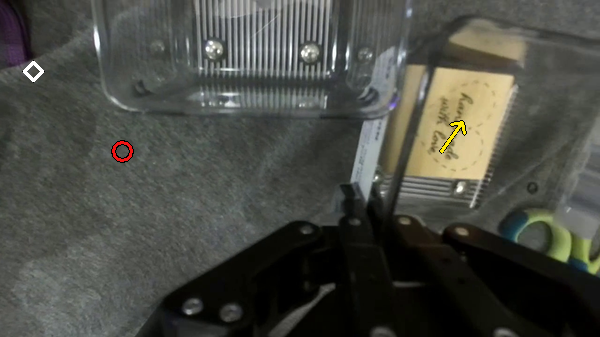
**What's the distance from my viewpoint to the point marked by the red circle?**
roughly 20.2 cm

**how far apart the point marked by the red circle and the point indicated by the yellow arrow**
roughly 18.7 cm

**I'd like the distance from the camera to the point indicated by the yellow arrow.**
roughly 16.9 cm

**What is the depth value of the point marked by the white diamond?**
roughly 18.5 cm

